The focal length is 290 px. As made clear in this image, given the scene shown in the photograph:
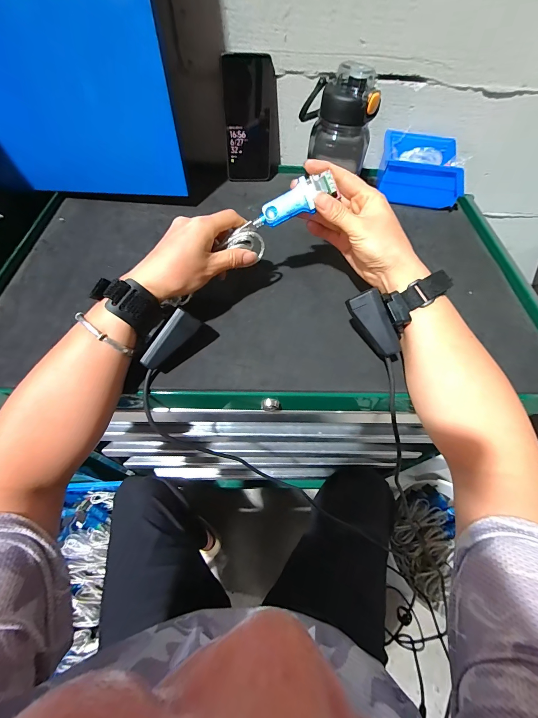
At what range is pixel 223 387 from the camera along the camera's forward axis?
12.11 inches

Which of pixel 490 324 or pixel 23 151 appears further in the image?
pixel 23 151

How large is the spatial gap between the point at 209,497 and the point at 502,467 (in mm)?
987

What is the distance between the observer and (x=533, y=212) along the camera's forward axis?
62.6 cm

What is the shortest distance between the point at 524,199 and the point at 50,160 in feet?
2.999

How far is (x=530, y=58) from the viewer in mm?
439

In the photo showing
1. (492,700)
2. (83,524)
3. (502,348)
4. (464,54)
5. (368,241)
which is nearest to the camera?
(492,700)

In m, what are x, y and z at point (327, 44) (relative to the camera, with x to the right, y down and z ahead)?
(0.084, -0.450, 0.411)

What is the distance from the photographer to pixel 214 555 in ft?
3.184

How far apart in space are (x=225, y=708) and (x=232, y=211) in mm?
344

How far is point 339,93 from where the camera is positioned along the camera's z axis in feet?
1.267

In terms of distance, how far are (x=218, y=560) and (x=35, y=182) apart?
110.7cm

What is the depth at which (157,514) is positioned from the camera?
582 millimetres

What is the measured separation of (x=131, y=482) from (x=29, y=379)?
46.4cm

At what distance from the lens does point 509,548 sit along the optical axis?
8.11 inches

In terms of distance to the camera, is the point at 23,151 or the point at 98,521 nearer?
the point at 23,151

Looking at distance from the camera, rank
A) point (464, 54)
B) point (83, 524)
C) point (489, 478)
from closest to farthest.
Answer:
point (489, 478)
point (464, 54)
point (83, 524)

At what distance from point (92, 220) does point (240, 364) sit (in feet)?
1.129

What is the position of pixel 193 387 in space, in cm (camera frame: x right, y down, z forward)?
(-8.1, 3.1, 30.7)

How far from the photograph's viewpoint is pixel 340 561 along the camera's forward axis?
542 mm

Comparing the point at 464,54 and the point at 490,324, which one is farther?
the point at 464,54

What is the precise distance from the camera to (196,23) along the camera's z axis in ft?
1.313

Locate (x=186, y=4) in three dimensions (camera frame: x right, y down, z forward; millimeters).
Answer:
(-110, -474, 384)
